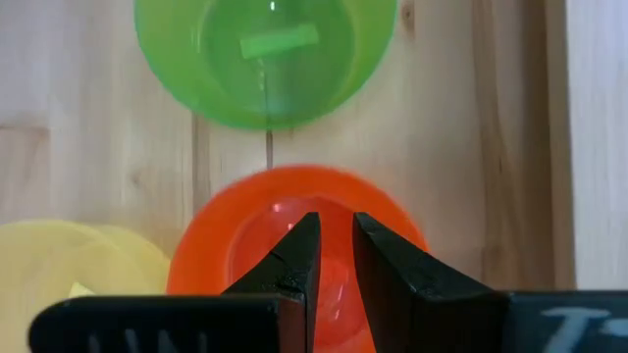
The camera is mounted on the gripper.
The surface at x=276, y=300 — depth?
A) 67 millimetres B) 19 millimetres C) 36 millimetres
C
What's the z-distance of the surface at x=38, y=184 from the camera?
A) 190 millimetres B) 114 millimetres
A
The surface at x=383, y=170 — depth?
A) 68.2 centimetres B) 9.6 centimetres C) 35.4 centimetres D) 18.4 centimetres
D
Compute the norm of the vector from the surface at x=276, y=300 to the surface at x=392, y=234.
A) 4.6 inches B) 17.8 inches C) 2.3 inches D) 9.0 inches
C
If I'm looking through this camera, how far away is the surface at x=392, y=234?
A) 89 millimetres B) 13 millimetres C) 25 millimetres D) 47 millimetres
A
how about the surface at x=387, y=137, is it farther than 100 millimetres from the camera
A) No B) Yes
B
